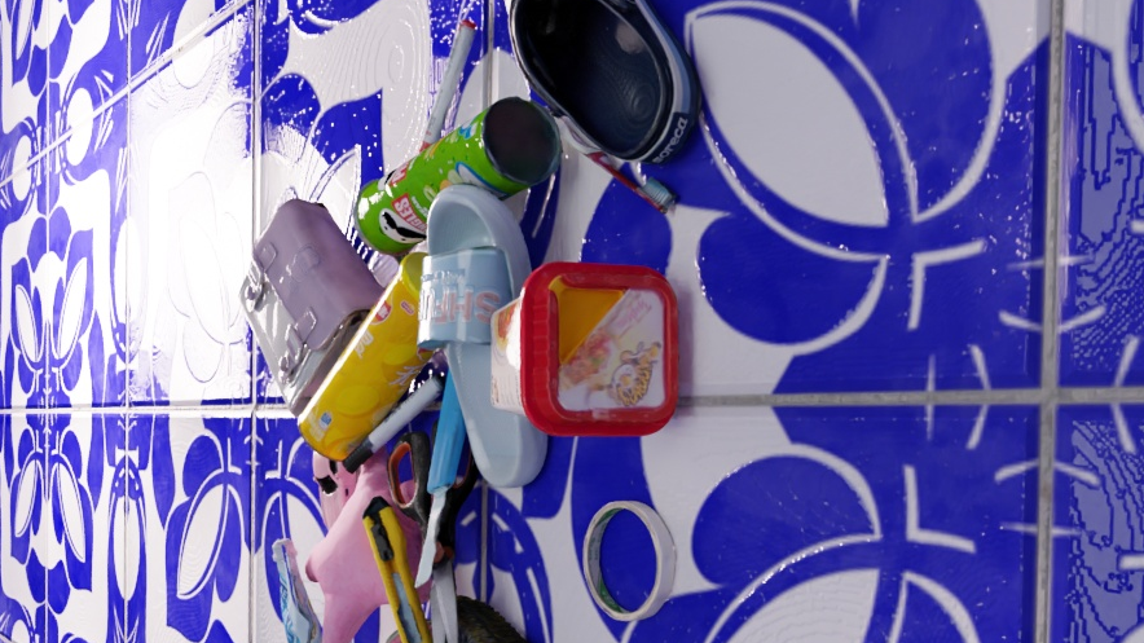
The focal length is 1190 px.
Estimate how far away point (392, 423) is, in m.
1.076
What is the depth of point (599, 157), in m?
0.868
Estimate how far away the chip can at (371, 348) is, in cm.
107.5
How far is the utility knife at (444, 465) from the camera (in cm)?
99.5
